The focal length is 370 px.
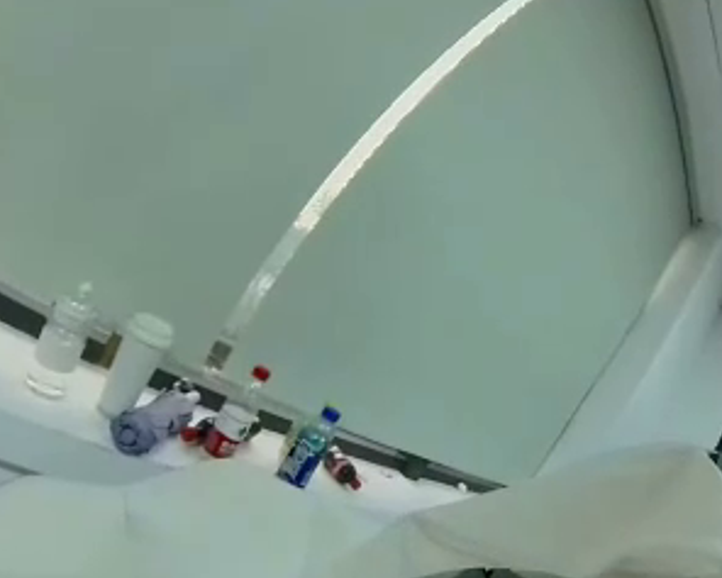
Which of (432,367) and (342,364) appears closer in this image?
(342,364)

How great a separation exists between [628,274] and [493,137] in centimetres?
128.9

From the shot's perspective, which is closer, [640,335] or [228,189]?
[228,189]

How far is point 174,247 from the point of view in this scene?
842 mm

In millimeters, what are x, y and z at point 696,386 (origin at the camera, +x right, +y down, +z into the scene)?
(2780, 689, 2168)

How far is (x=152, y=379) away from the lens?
93.1 centimetres

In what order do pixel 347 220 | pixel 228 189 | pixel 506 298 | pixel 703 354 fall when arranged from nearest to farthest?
pixel 228 189 → pixel 347 220 → pixel 506 298 → pixel 703 354

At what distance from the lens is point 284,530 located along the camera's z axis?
1.577ft

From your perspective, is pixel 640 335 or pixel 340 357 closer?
pixel 340 357

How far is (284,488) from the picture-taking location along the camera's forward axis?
0.523m

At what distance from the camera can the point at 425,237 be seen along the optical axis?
1118 millimetres

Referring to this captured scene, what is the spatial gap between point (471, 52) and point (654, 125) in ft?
4.075

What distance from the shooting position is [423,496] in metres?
1.264

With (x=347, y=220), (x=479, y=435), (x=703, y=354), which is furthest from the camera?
(x=703, y=354)

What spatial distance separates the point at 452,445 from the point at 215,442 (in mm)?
1029

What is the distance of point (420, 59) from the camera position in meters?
0.963

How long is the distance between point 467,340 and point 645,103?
1.469m

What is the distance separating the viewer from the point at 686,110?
1.529 meters

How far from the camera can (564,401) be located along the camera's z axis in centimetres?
178.9

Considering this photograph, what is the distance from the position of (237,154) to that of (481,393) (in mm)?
1194

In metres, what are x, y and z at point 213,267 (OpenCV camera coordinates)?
(-0.337, -0.057, 0.888)

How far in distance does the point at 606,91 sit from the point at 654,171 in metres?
0.672

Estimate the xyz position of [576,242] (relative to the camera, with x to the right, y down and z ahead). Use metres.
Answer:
(0.912, -0.245, 1.446)
